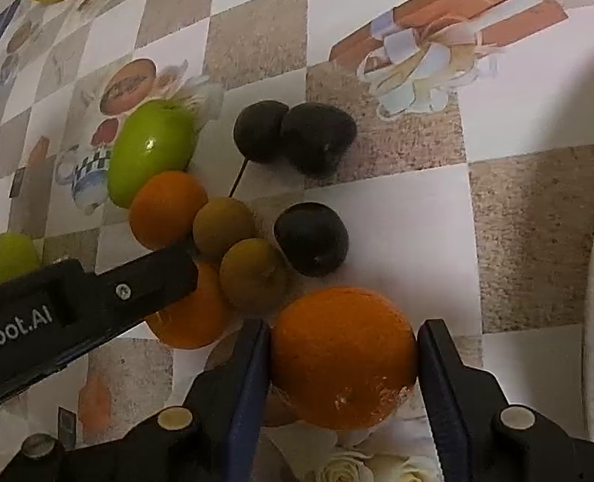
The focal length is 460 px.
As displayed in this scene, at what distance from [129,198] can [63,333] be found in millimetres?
130

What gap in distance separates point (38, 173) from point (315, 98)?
0.23m

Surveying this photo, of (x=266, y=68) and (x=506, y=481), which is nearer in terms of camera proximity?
(x=506, y=481)

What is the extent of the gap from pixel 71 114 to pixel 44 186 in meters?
0.06

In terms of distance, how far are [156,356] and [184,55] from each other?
0.552 ft

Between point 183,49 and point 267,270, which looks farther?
point 183,49

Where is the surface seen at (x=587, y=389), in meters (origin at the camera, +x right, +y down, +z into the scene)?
(0.071, 0.039, 0.095)

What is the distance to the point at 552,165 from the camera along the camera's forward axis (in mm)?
141

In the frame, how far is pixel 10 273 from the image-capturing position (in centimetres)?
24.7

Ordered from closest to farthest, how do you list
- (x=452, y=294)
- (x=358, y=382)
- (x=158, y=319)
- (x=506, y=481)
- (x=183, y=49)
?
1. (x=506, y=481)
2. (x=358, y=382)
3. (x=452, y=294)
4. (x=158, y=319)
5. (x=183, y=49)

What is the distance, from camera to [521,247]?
141 millimetres

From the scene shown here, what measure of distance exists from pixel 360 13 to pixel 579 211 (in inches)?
5.23

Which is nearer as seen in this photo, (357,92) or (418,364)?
(418,364)

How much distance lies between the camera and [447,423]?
0.276 feet

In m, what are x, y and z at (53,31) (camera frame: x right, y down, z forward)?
(-0.242, -0.197, 0.372)

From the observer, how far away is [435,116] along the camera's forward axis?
0.17 m

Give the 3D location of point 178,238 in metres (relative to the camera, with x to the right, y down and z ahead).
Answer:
(-0.050, -0.001, 0.188)

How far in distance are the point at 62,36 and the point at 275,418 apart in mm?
374

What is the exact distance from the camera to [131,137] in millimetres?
202

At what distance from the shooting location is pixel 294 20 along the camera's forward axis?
21.5 centimetres

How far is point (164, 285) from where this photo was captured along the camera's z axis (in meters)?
0.15

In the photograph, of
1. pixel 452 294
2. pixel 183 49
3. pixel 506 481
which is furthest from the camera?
pixel 183 49

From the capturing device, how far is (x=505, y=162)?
14.9 cm
